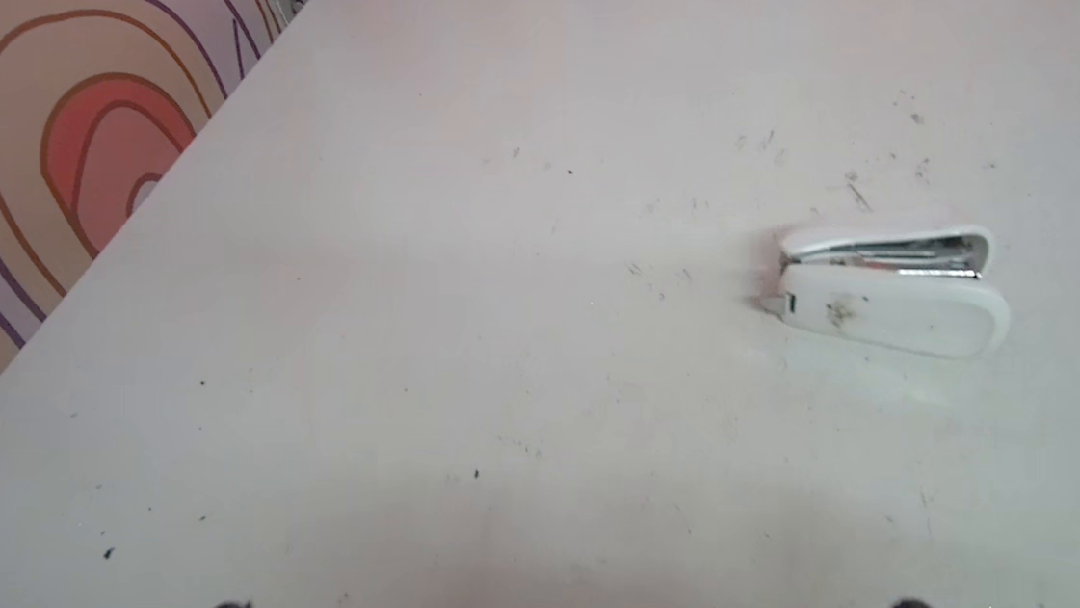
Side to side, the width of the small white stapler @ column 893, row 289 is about 3 centimeters.
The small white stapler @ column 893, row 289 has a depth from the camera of 18 centimeters.
